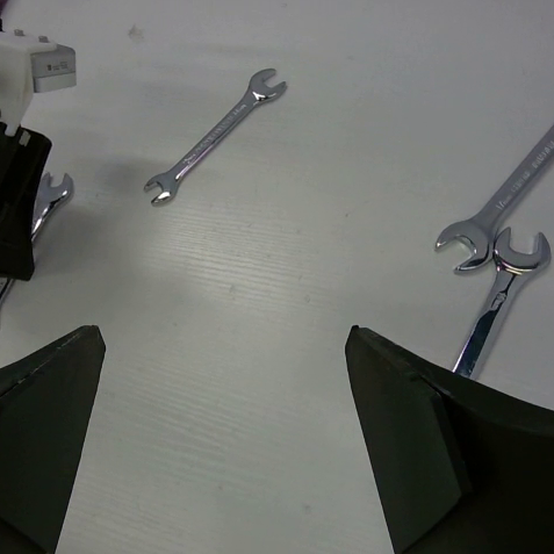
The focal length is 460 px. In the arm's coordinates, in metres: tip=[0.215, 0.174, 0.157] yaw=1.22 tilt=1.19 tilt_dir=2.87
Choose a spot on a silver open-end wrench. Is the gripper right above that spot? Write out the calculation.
Silver open-end wrench: pixel (51, 196)
Where the gripper would land: (273, 382)
Offset right in the picture ≈ -0.179 m
Offset up in the picture ≈ 0.155 m
Picture right, in the arm's axes = (cos(yaw), sin(yaw)) = (cos(1.22), sin(1.22)) = (0.344, 0.939)
Picture up, in the arm's axes = (-sin(yaw), cos(yaw)) = (-0.939, 0.344)
Move = offset right × picture right + offset up × picture up = -0.179 × (0.344, 0.939) + 0.155 × (-0.939, 0.344) = (-0.207, -0.115) m
New position = tip + move = (0.215, 0.174) + (-0.207, -0.115) = (0.008, 0.059) m
Distance to move = √((-0.207)² + (-0.115)²) = 0.237 m
Lined up (within 0.02 m)? 0.237 ≥ 0.02, so no
